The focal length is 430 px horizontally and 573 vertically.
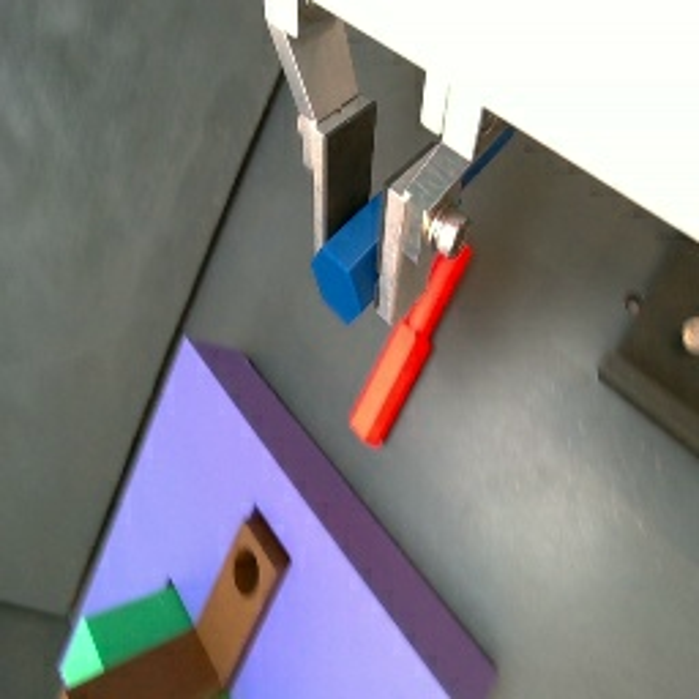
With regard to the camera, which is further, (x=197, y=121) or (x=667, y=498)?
(x=197, y=121)

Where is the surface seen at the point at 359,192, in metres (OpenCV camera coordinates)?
(0.006, -0.044, 0.155)

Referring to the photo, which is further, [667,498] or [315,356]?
[315,356]

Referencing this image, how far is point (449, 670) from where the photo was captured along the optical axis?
0.19 m

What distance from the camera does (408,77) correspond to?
276 millimetres

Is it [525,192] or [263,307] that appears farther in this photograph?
[263,307]

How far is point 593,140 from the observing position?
2.44 inches

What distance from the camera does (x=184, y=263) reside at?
1.147 feet

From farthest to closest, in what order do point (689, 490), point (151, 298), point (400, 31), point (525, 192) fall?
point (151, 298), point (525, 192), point (689, 490), point (400, 31)

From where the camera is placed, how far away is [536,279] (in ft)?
0.74

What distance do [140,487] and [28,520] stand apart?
0.17 meters

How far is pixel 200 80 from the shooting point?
31.8 cm

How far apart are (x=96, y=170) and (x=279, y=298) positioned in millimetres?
159

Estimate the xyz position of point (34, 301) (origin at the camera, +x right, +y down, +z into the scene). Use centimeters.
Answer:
(-24.5, -3.0, 33.8)

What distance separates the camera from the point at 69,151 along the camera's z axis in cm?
31.5

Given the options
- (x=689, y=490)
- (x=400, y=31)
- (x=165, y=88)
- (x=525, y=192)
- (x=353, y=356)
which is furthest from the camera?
(x=165, y=88)

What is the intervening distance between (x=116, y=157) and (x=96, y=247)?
55 mm

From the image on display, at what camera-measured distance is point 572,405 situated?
21.1cm

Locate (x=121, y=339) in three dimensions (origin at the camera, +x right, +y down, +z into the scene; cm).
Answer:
(-18.4, -0.8, 35.7)

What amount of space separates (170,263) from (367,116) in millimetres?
252

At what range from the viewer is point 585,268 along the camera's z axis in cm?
21.3

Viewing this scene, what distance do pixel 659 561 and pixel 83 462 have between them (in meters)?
0.42

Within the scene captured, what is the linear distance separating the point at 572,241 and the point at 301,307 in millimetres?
171
